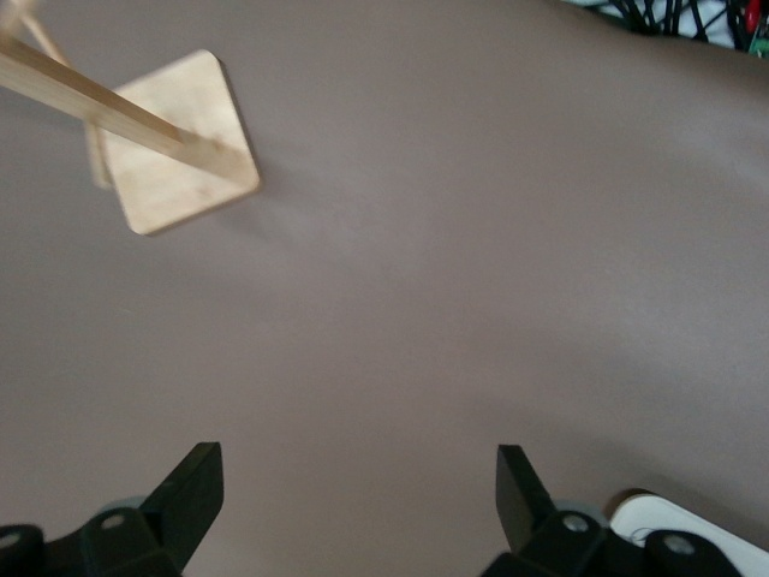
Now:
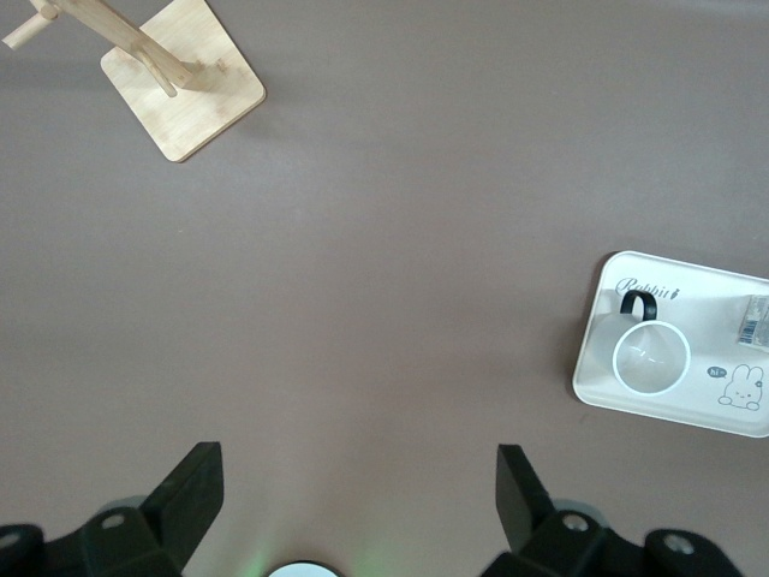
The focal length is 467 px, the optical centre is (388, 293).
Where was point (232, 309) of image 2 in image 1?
[160, 417]
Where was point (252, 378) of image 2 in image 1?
hidden
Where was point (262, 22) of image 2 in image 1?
[277, 102]
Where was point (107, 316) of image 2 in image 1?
[23, 384]
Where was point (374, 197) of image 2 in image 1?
[355, 335]
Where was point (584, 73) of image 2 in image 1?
[653, 253]
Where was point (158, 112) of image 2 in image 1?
[134, 175]
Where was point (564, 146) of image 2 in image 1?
[606, 334]
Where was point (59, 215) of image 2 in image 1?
[3, 259]
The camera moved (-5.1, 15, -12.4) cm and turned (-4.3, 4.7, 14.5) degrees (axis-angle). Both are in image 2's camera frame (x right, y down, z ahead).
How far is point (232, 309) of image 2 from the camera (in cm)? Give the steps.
Match in image 1: (160, 417)
Lens distortion: small
Without the rotation = (160, 417) rotated by (4.3, -4.7, -14.5) degrees = (152, 443)
Shift in y = 443 − 309 = 134 px
Pixels from centre = 443 − 293 = 150 px
Depth = (focal length × move down − pixels from centre × move ahead) ÷ shift = (467 × 15 − 150 × (-12.4)) ÷ 134 = (7005 − (-1860)) ÷ 134 = 8865 ÷ 134 = 66.2 cm
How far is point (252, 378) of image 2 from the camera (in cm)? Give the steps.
Match in image 1: hidden, so can't triangulate
Depth ≈ 66.4 cm
